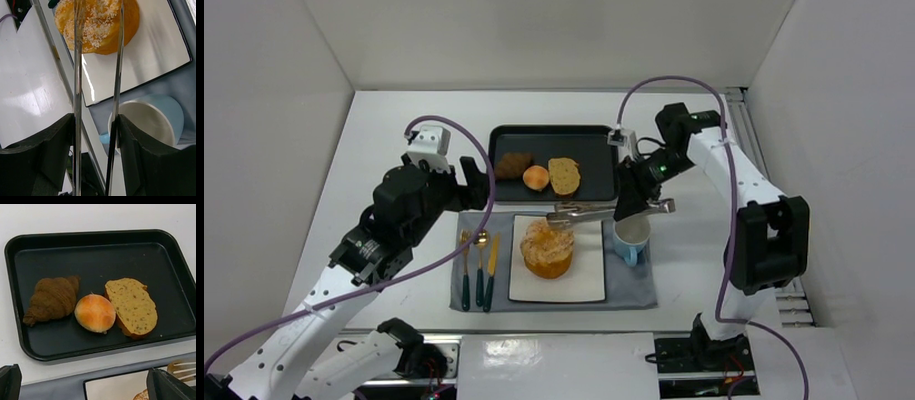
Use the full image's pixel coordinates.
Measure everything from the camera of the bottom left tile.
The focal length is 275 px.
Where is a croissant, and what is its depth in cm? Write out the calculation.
Position in the image: (53, 297)
Edges: (49, 278), (52, 319)
Size in the image = sqrt((52 - 49)^2 + (319 - 278)^2) = 41 px
Physical size ≈ 6.6 cm
Distance from the camera = focal length * physical size / size in the image = 275 * 6.6 / 41 = 44.3 cm
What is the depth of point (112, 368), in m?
0.434
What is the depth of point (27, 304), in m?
0.454
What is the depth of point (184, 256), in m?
0.580
